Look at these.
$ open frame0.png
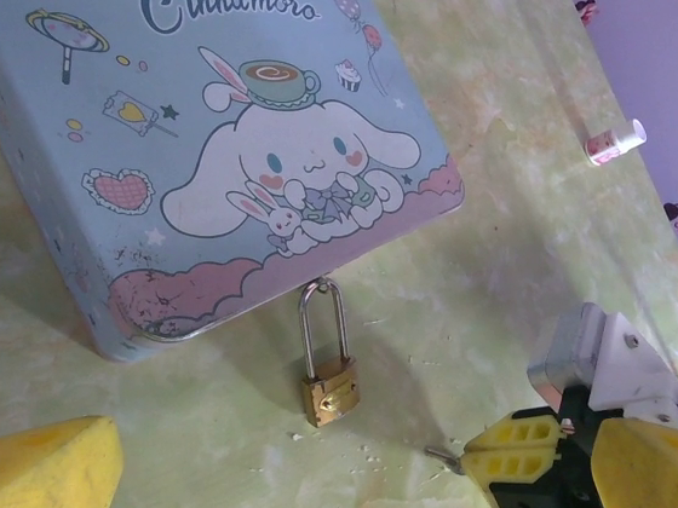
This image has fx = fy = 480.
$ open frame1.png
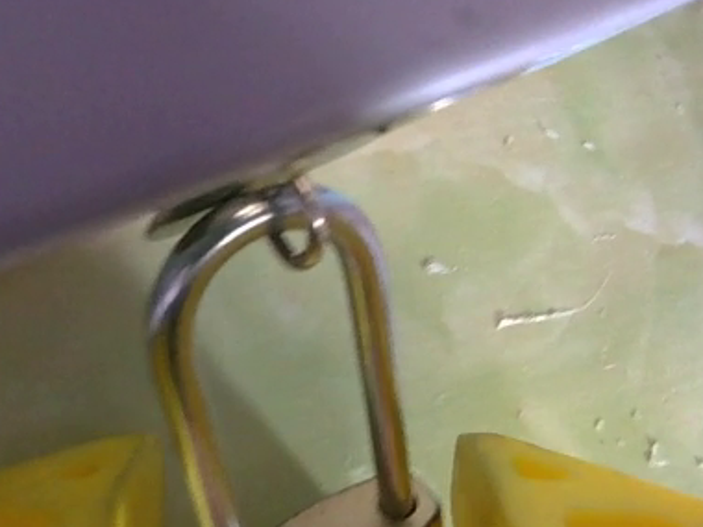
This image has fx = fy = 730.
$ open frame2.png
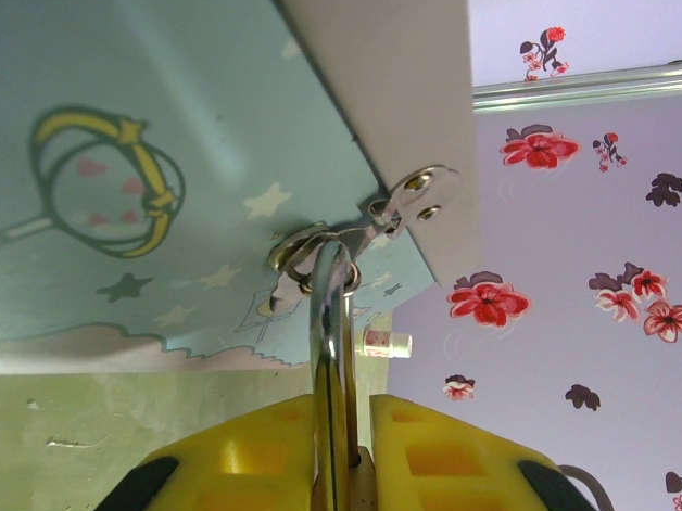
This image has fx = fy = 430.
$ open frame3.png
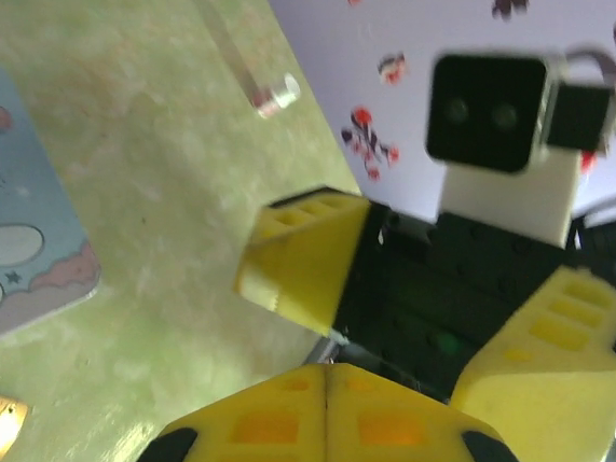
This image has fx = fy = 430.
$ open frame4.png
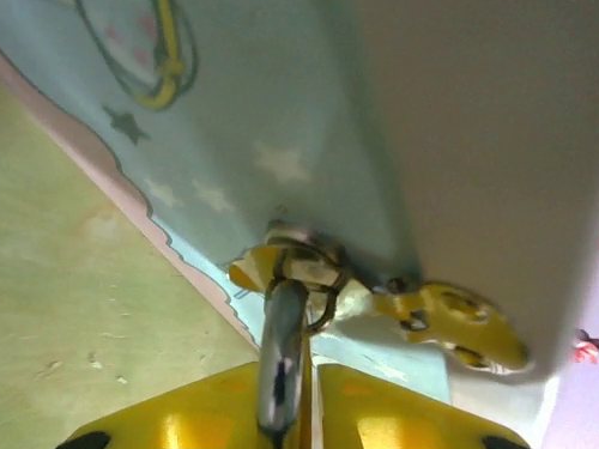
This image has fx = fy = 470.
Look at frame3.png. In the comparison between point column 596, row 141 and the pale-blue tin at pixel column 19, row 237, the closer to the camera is point column 596, row 141.
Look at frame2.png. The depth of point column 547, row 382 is 60 centimetres.
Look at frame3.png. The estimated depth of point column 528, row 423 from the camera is 8 centimetres.
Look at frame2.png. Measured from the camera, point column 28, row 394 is 13 centimetres away.
